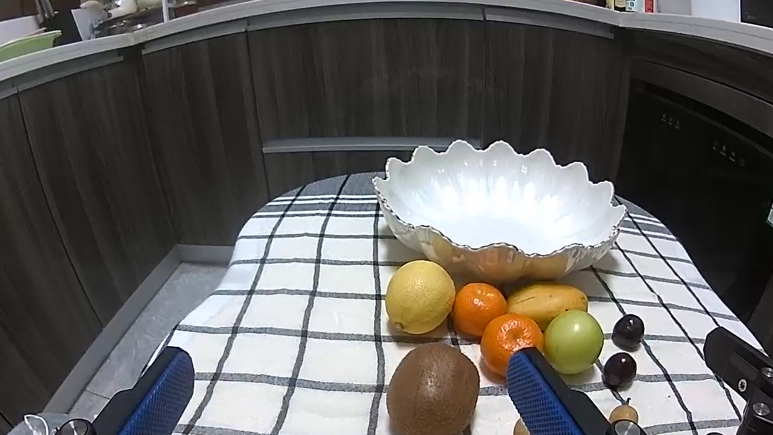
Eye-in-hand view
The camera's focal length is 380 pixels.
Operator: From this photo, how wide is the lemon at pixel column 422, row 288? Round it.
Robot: 0.05 m
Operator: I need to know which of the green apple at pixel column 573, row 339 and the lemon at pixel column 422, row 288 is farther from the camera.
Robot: the lemon
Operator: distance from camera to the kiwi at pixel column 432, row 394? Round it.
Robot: 0.20 m
